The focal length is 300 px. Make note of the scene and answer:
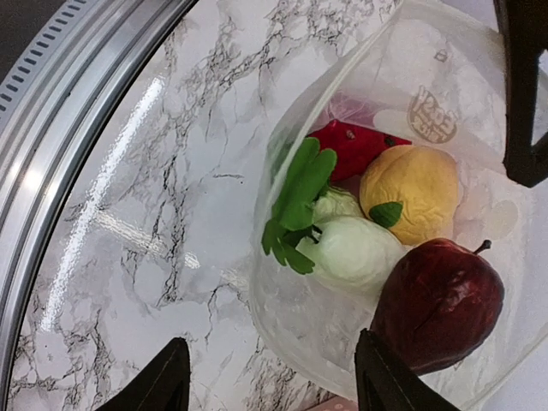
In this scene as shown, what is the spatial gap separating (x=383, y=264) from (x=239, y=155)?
0.525 feet

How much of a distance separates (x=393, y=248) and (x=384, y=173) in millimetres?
51

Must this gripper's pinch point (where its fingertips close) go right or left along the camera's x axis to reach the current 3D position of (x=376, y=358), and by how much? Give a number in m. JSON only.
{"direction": "right", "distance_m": 0.033}

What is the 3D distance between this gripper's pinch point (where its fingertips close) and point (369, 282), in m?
0.094

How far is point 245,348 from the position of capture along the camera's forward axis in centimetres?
24.8

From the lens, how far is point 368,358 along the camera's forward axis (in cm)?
8.5

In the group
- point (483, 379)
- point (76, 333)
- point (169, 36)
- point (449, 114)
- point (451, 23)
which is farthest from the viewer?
point (483, 379)

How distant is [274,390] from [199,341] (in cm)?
9.3

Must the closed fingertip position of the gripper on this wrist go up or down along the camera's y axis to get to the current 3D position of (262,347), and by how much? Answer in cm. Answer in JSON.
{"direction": "down", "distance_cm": 8.2}

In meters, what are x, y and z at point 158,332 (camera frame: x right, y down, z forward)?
(-0.093, 0.112, 0.227)

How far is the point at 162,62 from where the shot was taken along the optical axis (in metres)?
0.252

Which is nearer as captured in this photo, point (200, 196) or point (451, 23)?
point (451, 23)

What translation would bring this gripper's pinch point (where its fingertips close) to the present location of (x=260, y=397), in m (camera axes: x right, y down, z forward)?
(-0.007, 0.139, 0.153)

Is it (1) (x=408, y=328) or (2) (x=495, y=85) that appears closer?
(2) (x=495, y=85)

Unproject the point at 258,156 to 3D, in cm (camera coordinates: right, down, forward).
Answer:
(-0.8, -4.4, 27.1)

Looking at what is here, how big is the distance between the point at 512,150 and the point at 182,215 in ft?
0.765

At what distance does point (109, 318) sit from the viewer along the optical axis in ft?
0.704

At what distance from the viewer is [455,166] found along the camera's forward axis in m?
0.187

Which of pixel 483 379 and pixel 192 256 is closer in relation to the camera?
pixel 192 256

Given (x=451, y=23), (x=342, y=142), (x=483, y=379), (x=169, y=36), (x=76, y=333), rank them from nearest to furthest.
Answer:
(x=451, y=23) → (x=342, y=142) → (x=76, y=333) → (x=169, y=36) → (x=483, y=379)

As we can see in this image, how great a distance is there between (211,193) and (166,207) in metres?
0.041

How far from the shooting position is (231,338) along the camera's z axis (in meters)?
0.246

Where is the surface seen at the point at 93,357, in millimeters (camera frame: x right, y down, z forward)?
(-153, 136, 205)

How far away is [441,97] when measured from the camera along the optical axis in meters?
0.112

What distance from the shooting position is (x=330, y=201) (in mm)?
200

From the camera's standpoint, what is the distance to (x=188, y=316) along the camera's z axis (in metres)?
0.237

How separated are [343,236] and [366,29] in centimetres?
32.5
